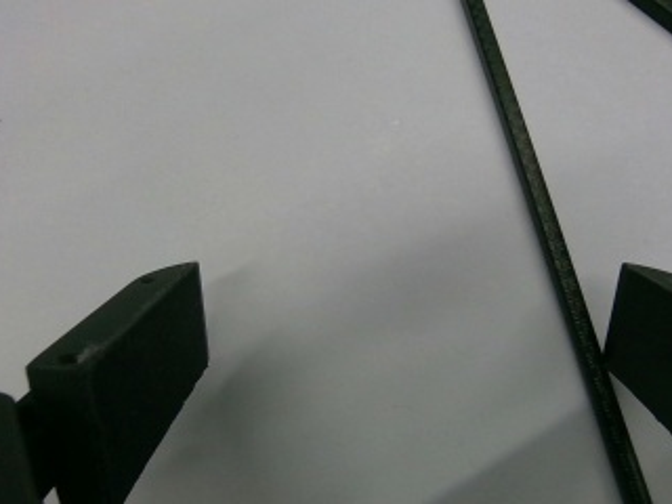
Query: How much distance separates the camera from point <488, 204>, in inches? Write numbers in words.
Result: five inches
Query: What's the z-distance of point <28, 72> from the camera, in inches? Write numbers in words.
Result: six inches
Query: Estimate how far point <28, 72> lies from point <34, 211> in the physical scene. (Unit: inches) Write numbers in words.
Result: two inches
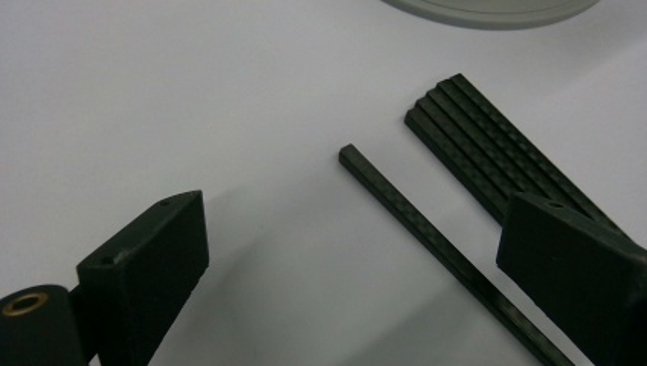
Query: How much distance separates the camera from point <484, 212>, in inches? Write numbers in words.
Result: five inches
Query: What's the z-distance of point <243, 272> from the camera, in inches? Write numbers in words.
Result: four inches
Query: Estimate how far point <6, 253> lies from point <252, 349> in the physical scene. (Unit: inches) Write numbers in words.
Result: four inches
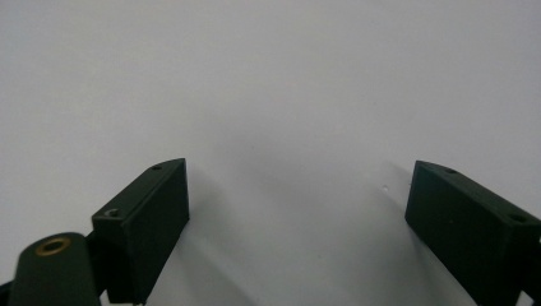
Query: How much distance separates the camera from point <253, 70>, in inches? Write numbers in words.
Result: five inches
Query: What's the z-distance of point <465, 172> from the camera, in inches? Write numbers in words.
Result: four inches
Query: Estimate how far point <73, 119> lies from point <465, 172> in the physical scene. (Unit: inches) Write numbers in words.
Result: seven inches
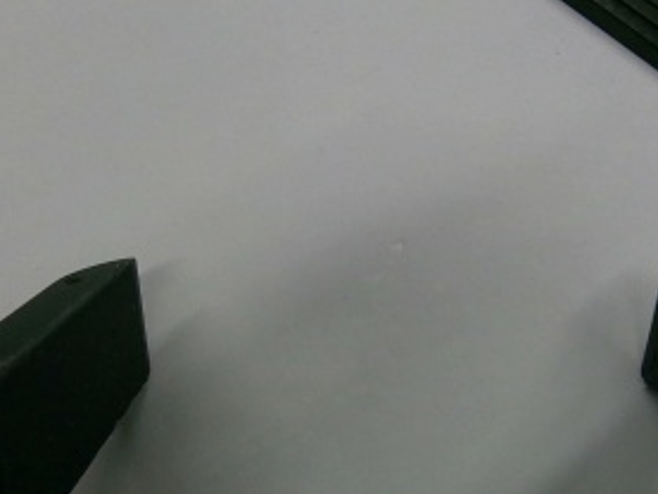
Query: How much distance separates the camera from point <326, 117>, in inches? Write numbers in words.
Result: five inches
Query: What's the z-distance of point <22, 155> from the camera, in inches? Write numbers in words.
Result: five inches
Query: Estimate how far point <162, 250> lies from point <34, 241> in the physical scene. (Unit: inches) Write numbers in words.
Result: one inch
